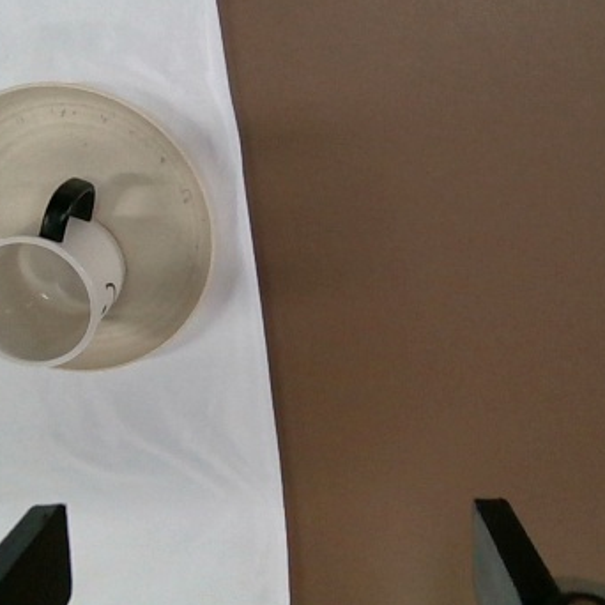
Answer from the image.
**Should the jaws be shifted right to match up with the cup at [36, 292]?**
No.

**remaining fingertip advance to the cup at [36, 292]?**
38.8 cm.

